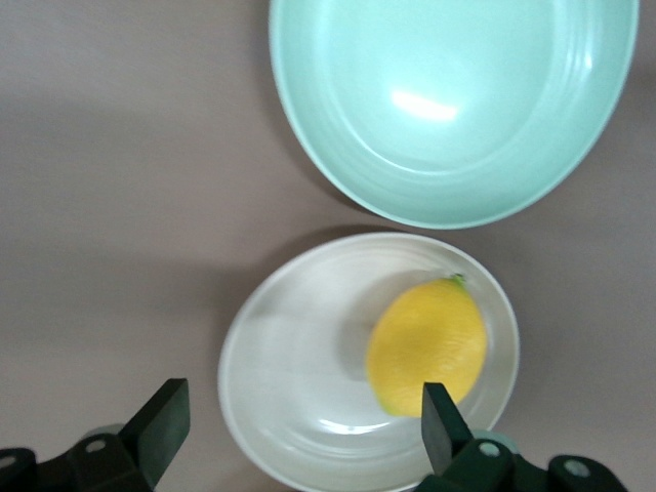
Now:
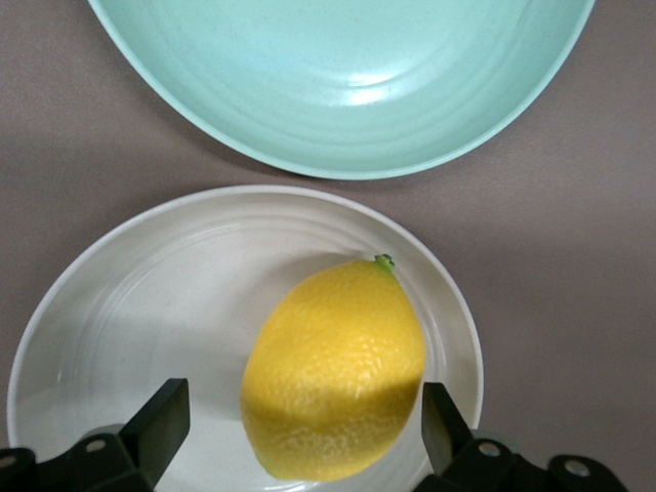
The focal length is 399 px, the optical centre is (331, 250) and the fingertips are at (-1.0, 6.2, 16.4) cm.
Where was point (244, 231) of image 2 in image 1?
[364, 256]
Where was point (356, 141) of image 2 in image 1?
[444, 201]
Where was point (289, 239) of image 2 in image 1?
[392, 261]
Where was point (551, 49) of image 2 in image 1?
[583, 137]
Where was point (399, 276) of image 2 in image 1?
[467, 287]
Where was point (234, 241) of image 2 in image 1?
[356, 263]
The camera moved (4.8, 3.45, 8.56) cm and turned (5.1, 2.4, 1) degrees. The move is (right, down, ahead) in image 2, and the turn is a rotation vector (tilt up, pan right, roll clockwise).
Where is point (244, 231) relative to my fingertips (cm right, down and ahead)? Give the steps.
Same point in image 1: (364, 256)
Lens distortion: small
Corrected for the turn = (364, 256) rotated by (-5.1, -2.4, -1) degrees = (348, 291)
Disparity in x = 348 - 244 = 104 px
Pixels from centre = 348 - 331 = 17 px
Depth = (focal length * move right - pixels from centre * move ahead) / disparity = (399 * 4.8 - 17 * 8.56) / 104 = (1915.2 - 145.52) / 104 = 1769.68 / 104 = 17.0 cm
Right of the camera = (x - centre x) * depth / focal length = (244 - 331) * 17.0 / 399 = -3.7 cm
Down from the camera = (y - centre y) * depth / focal length = (231 - 250) * 17.0 / 399 = -0.8 cm
Offset = (right, down, depth) - fingertips = (-3.7, -0.8, 17.0) - (-1.0, 6.2, 16.4) = (-2.7, -7.0, 0.6) cm
Between the fingers? no
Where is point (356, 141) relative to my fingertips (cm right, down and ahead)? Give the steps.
Same point in image 1: (444, 201)
Lens distortion: small
Corrected for the turn = (444, 201) rotated by (-5.1, -2.4, -1) degrees = (425, 235)
Disparity in y = 235 - 141 = 94 px
Pixels from centre = 235 - 250 = -15 px
Depth = (focal length * move down - pixels from centre * move ahead) / disparity = (399 * 3.45 - (-15) * 8.56) / 94 = (1376.55 - (-128.4)) / 94 = 1504.95 / 94 = 16.0 cm
Right of the camera = (x - centre x) * depth / focal length = (356 - 331) * 16.0 / 399 = 1.0 cm
Down from the camera = (y - centre y) * depth / focal length = (141 - 250) * 16.0 / 399 = -4.4 cm
Offset = (right, down, depth) - fingertips = (1.0, -4.4, 16.0) - (-1.0, 6.2, 16.4) = (2.0, -10.6, -0.4) cm
Between the fingers? no
